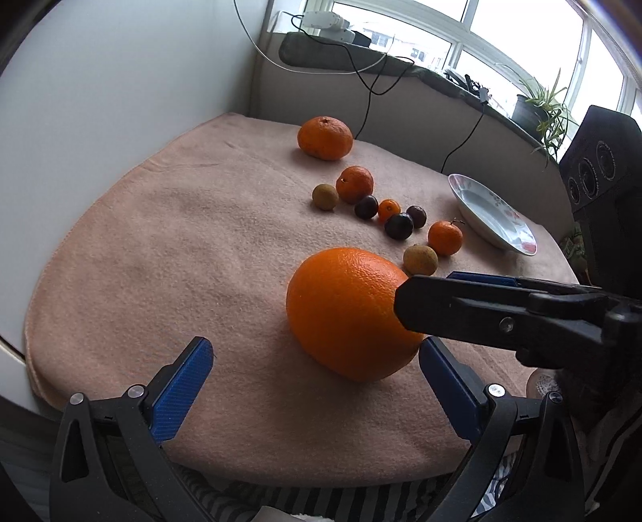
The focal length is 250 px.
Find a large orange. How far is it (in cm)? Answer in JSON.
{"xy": [340, 301], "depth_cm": 10.2}
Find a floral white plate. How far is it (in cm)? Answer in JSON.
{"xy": [486, 213], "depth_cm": 33.3}
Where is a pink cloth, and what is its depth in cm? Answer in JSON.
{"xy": [197, 243], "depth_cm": 16.7}
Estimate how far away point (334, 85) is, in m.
0.430
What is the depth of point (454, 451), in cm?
10.4
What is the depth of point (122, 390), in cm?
8.9
